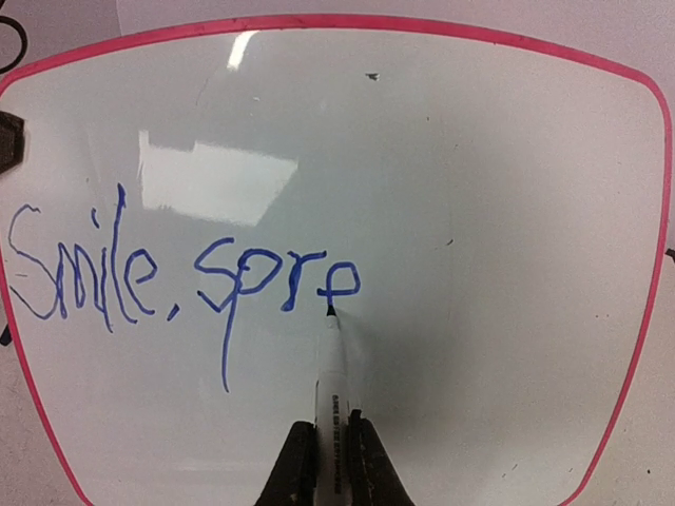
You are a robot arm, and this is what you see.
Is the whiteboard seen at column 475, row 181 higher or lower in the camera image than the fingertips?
higher
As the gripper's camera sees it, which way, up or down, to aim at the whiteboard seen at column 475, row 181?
up
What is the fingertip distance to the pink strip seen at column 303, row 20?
13.9 centimetres
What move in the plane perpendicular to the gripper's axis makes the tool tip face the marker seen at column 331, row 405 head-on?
left 0.2 centimetres, up 0.5 centimetres
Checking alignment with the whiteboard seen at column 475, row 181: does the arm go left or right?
right
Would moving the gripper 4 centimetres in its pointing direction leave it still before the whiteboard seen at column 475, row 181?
yes
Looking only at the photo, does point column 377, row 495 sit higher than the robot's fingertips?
no
